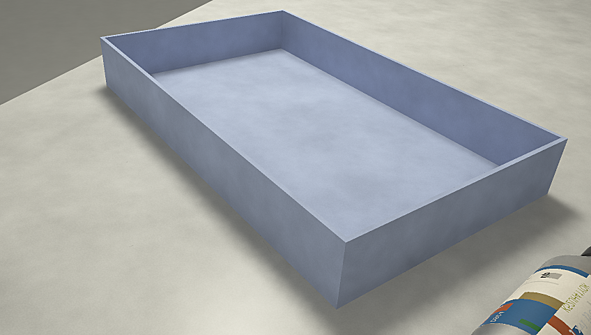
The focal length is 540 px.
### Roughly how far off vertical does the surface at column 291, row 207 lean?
0 deg

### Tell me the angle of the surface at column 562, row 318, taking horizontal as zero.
9 deg

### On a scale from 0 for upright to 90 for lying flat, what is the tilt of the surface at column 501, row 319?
52 deg

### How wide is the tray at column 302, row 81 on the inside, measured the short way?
0.223 m

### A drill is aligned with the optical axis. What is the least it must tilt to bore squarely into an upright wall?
32 deg

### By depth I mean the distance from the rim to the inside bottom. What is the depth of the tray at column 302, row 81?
0.049 m

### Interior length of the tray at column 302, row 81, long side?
0.374 m

